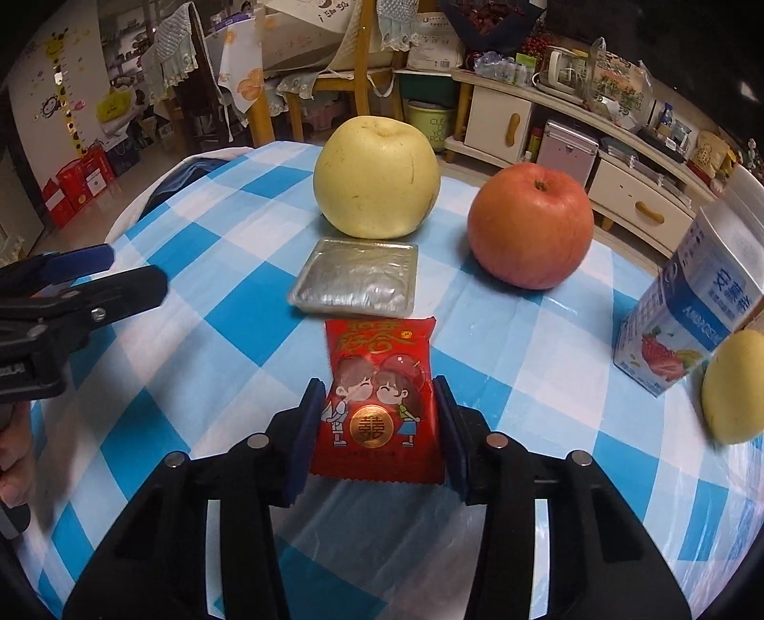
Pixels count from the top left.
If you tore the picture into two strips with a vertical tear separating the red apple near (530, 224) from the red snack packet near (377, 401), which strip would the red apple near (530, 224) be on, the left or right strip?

right

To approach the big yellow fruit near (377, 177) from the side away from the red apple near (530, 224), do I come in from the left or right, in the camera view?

left

